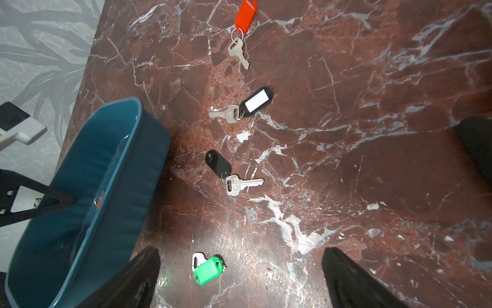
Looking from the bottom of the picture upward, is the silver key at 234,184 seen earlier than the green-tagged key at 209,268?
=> No.
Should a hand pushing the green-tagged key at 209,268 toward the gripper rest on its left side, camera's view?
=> Yes.
